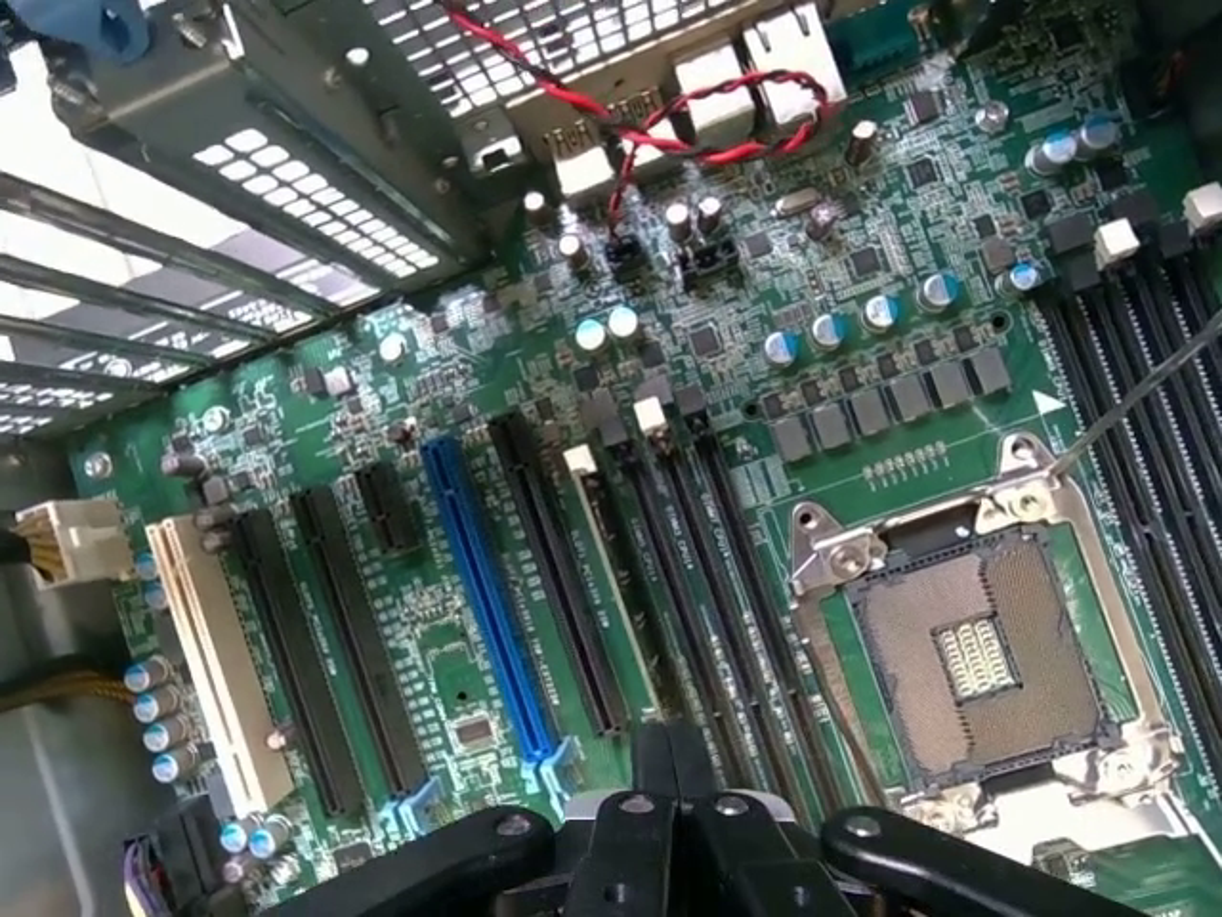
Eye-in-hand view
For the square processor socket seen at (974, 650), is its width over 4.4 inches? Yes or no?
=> No
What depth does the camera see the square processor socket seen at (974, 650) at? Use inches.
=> 7.6 inches
